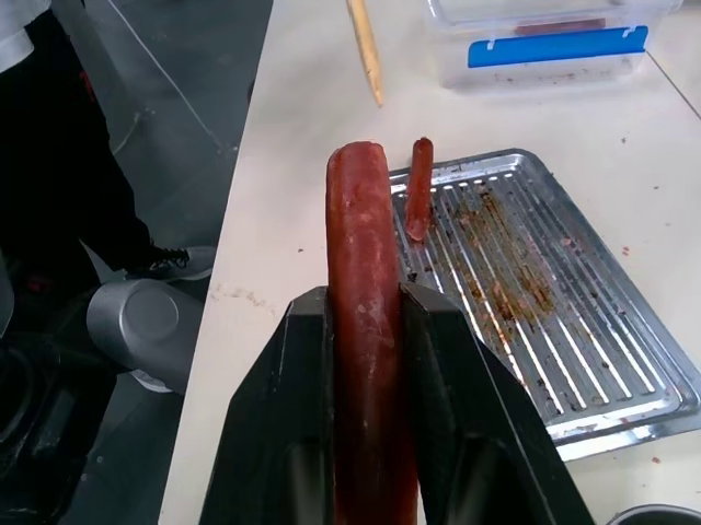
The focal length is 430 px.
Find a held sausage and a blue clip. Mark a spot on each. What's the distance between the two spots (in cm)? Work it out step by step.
Held sausage: at (362, 329), depth: about 8.3 cm
Blue clip: at (559, 49), depth: about 36.9 cm
Offset across the image: about 26.9 cm
Depth offset = 36.9 - 8.3 = 28.6 cm
Straight-line distance = sqrt(offset across the image^2 + depth offset^2) = sqrt(26.9^2 + 28.6^2) = 39.3 cm
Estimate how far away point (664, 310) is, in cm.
26.0
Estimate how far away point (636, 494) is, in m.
0.205
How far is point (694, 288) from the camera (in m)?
0.266
